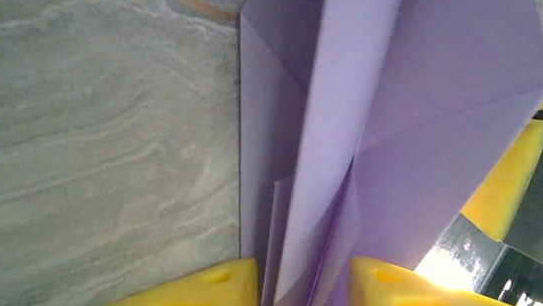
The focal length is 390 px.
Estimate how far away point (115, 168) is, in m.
0.068
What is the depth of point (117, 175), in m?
0.069
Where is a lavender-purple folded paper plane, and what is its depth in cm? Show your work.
Location: (410, 42)
Edges: (239, 131), (520, 131)
Span in the image = 520 - 239 = 281 px
Physical span ≈ 5.8 cm
Depth = focal length · physical span / span in the image = 390 · 5.8 / 281 = 8.0 cm
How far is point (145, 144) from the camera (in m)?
0.071
